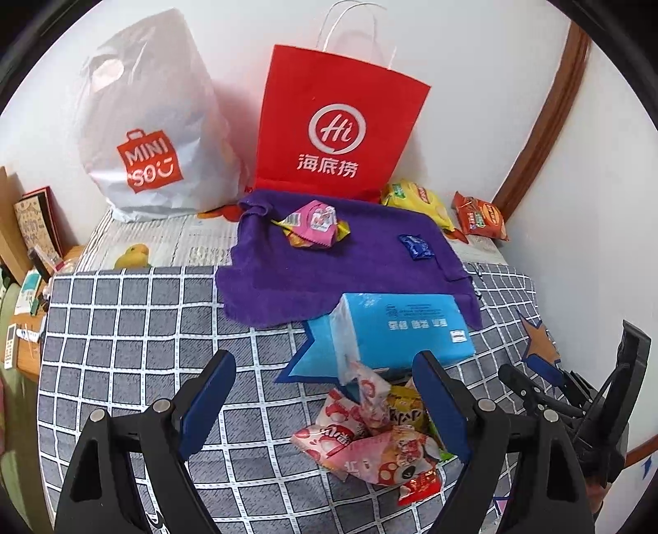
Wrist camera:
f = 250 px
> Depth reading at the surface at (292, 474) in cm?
roughly 18.2 cm
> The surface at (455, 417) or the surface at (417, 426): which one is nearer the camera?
the surface at (455, 417)
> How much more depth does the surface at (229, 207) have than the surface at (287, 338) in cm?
roughly 11.7 cm
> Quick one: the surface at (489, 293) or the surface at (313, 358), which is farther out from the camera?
the surface at (489, 293)
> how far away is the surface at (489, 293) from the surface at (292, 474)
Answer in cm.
roughly 44.2 cm
